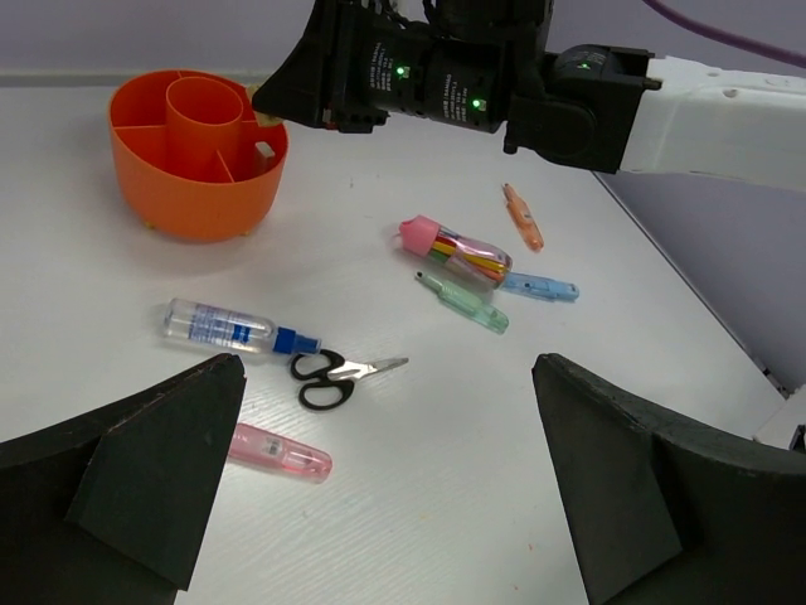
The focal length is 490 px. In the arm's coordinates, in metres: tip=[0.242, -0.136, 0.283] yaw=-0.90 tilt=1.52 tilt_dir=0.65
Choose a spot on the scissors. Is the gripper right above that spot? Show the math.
Scissors: at (340, 374)
Spot straight below the gripper: (265, 539)
Error right in the image: about 0.045 m
Error up in the image: about 0.142 m
Image right, in the arm's axes = (cos(yaw), sin(yaw)) = (cos(-0.90), sin(-0.90)) = (0.622, -0.783)
Image up, in the arm's axes = (-sin(yaw), cos(yaw)) = (0.783, 0.622)
Move = error right * image right + error up * image up = 0.045 * (0.622, -0.783) + 0.142 * (0.783, 0.622) = (0.139, 0.053) m
Goal = tip + move = (0.242, -0.136) + (0.139, 0.053) = (0.381, -0.083) m
Length of the move = sqrt(0.139^2 + 0.053^2) = 0.149 m
Lined up (within 0.02 m)? 0.149 >= 0.02, so no
